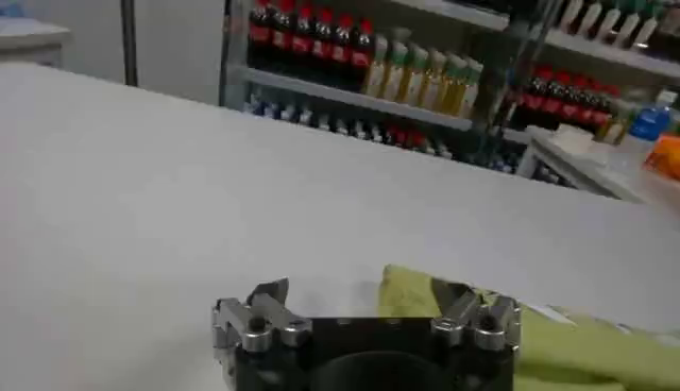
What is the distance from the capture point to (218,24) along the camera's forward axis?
1.691 metres

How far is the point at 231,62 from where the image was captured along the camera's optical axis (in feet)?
3.847

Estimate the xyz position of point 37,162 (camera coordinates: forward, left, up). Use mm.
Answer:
(346, 302, 38)

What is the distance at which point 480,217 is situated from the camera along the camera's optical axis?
468 mm

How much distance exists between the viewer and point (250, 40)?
1240 mm

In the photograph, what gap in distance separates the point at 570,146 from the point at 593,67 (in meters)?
0.678

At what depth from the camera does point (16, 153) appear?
0.351 meters

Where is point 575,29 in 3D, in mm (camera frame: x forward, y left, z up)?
(1256, -846, 617)

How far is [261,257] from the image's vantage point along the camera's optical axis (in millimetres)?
299

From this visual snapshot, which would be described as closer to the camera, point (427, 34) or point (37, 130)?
point (37, 130)

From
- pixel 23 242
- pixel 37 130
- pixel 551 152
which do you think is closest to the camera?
pixel 23 242

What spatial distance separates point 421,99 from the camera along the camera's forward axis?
1.315m

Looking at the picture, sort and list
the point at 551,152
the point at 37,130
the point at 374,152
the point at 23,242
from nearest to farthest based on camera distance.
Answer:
the point at 23,242, the point at 37,130, the point at 374,152, the point at 551,152

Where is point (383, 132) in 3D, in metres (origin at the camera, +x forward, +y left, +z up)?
(1.473, -0.175, 0.284)

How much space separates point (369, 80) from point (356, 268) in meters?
1.088

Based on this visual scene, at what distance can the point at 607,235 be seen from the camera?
0.515m

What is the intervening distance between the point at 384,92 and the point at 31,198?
116.1 centimetres

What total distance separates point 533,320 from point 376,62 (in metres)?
1.144

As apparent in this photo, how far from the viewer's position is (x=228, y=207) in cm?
35.4

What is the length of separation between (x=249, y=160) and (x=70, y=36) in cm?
76.4

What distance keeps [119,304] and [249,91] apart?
4.594 ft
